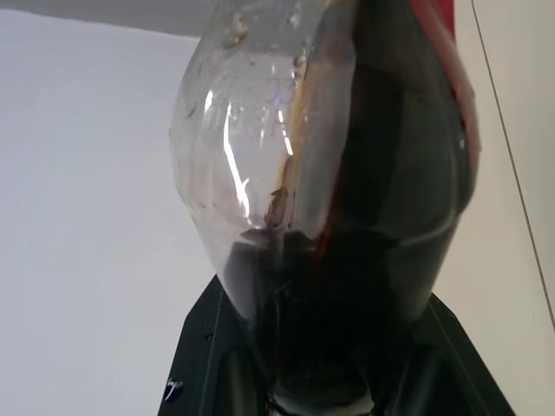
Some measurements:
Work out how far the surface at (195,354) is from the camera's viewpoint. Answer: Around 2.4 in.
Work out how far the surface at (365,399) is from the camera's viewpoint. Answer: Around 2.6 in.
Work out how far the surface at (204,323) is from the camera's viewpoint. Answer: Around 2.7 in.
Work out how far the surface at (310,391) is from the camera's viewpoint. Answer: Around 2.6 in.
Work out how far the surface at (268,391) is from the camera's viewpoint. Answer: Around 2.6 in.
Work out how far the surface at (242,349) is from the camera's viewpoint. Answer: Around 2.5 in.
